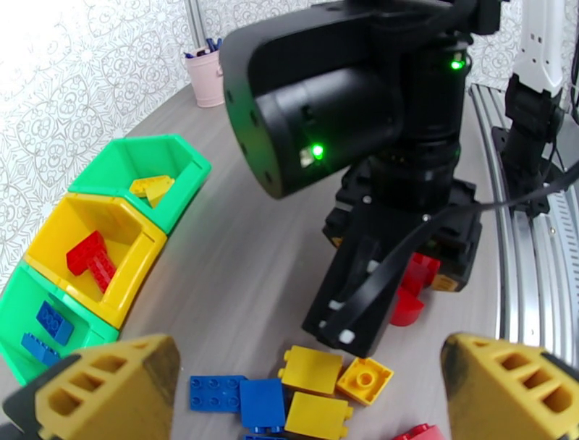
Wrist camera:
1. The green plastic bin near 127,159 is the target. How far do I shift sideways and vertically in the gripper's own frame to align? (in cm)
Aligning the claw with the green plastic bin near 127,159 in the end effector's frame takes 27.3 cm left and 3.2 cm down.
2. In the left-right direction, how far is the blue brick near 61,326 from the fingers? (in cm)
27.7 cm left to line up with the blue brick near 61,326.
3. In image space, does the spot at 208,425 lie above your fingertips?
No.
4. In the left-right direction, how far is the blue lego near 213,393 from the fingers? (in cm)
7.2 cm left to line up with the blue lego near 213,393.
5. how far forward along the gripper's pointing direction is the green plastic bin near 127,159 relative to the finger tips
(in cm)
Roughly 34.2 cm ahead of the tips.
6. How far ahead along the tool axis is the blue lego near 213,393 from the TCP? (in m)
0.052 m ahead.
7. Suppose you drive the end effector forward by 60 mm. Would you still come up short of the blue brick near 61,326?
Yes.
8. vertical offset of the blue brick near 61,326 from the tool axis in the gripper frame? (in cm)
For the arm to point straight at the blue brick near 61,326, its up/down shift in the gripper's frame is 14.0 cm down.
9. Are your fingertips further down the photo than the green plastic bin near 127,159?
Yes.
